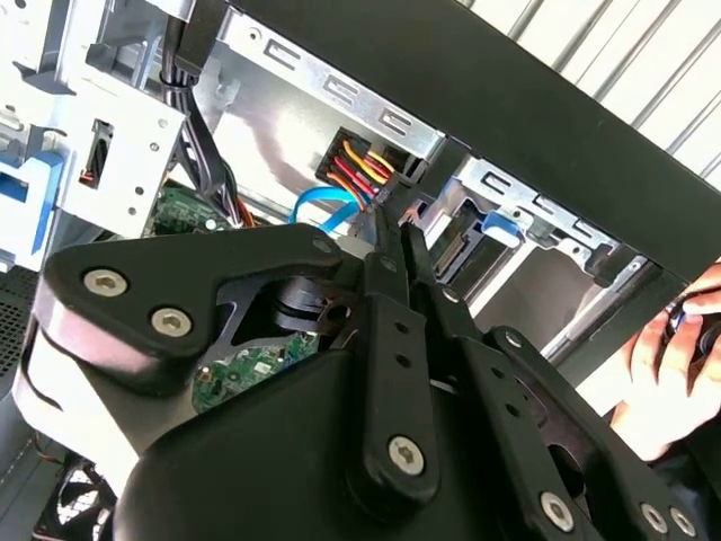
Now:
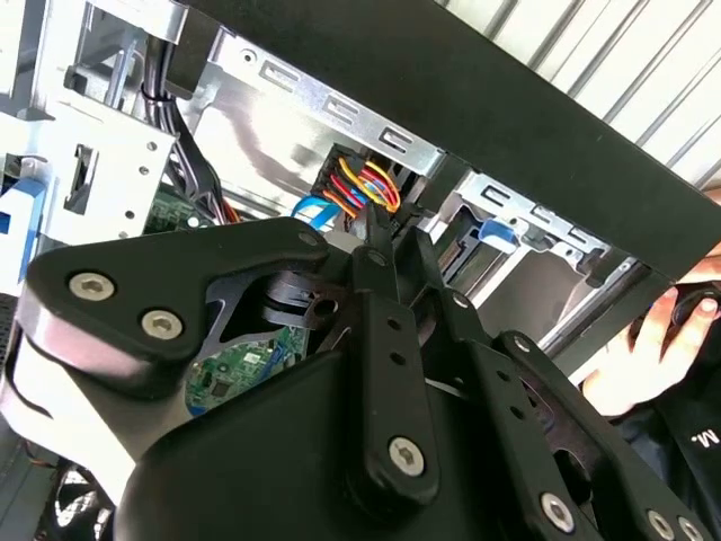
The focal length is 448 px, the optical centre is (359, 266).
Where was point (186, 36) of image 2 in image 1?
[197, 14]
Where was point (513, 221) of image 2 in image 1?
[516, 214]
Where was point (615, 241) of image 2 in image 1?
[622, 236]
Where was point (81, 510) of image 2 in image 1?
[82, 509]
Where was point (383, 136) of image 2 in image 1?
[383, 118]
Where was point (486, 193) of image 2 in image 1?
[486, 180]
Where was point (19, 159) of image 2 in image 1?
[42, 132]
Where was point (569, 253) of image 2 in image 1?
[576, 251]
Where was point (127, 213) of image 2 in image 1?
[137, 189]
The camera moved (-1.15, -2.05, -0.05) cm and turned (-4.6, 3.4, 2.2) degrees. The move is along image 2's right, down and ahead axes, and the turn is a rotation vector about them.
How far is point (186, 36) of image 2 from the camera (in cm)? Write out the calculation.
Match in image 1: (197, 14)
Lens distortion: small
Corrected for the turn = (197, 14) rotated by (4.6, -3.4, -2.2) degrees = (146, -35)
Disparity in y = -35 − 36 = -71 px
Pixels from centre = -35 − 266 = -301 px
Depth = (focal length × move down − pixels from centre × move ahead) / disparity = (448 × (-2.05) − (-301) × (-0.05)) / (-71) = (-918.4 − 15.05) / (-71) = -933.45 / (-71) = 13.1 cm
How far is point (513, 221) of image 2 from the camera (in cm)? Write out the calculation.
Match in image 1: (516, 214)
Lens distortion: small
Corrected for the turn = (516, 214) rotated by (4.6, -3.4, -2.2) degrees = (486, 173)
Disparity in y = 173 − 221 = -48 px
Pixels from centre = 173 − 266 = -93 px
Depth = (focal length × move down − pixels from centre × move ahead) / disparity = (448 × (-2.05) − (-93) × (-0.05)) / (-48) = (-918.4 − 4.65) / (-48) = -923.05 / (-48) = 19.2 cm
